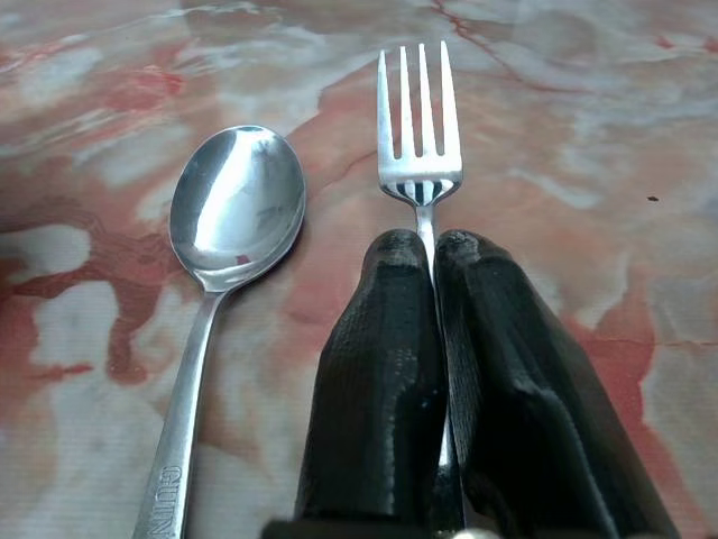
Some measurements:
- the fork seen at 421,168 depth (from camera): 144 mm
- greater camera distance (the spoon seen at 230,219, pixel 641,429): The spoon seen at 230,219
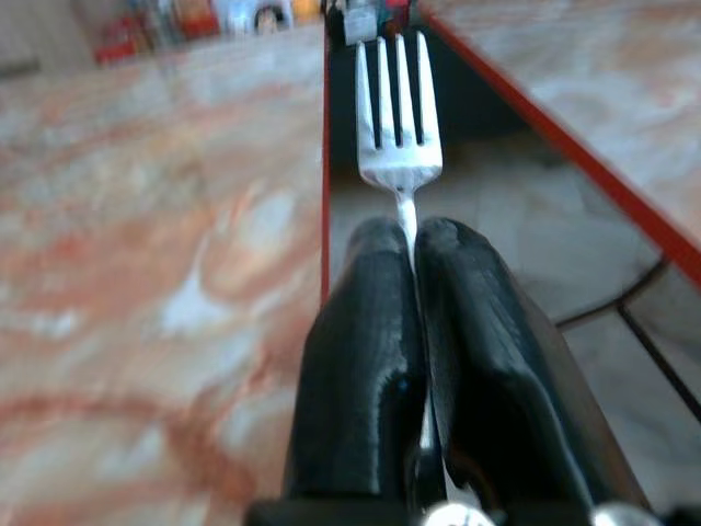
- the silver fork seen at 401,162 depth (from camera): 115 mm
- greater camera distance (pixel 589,146, pixel 606,50): Pixel 606,50
